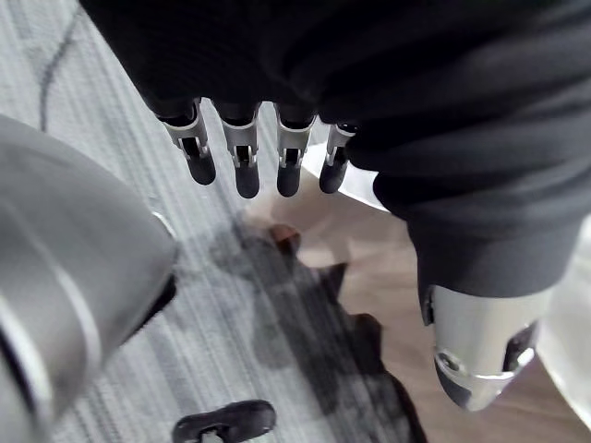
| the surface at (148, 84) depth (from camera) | 8.4 cm |
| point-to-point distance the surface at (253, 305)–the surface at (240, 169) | 41.6 cm |
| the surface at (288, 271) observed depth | 57.2 cm |
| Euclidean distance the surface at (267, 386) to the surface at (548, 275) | 56.2 cm |
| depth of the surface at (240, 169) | 17.6 cm |
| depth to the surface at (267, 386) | 53.0 cm |
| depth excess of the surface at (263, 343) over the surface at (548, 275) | 47.7 cm |
